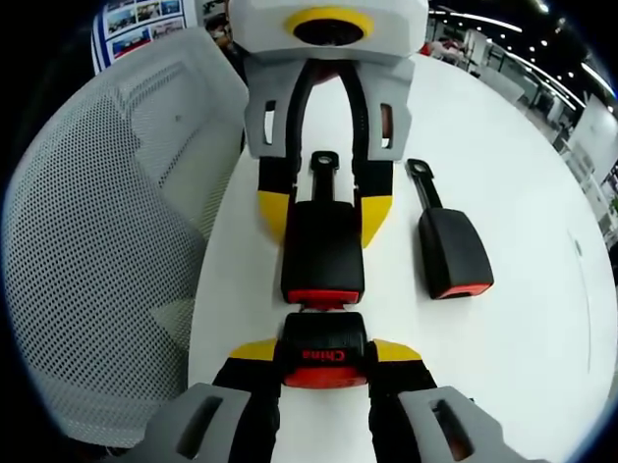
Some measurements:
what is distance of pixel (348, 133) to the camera 248 mm.
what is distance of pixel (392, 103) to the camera 98 mm.
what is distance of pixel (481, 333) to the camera 116 mm.
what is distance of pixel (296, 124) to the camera 114 mm.
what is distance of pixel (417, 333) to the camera 126 mm.
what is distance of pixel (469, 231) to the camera 132 mm.
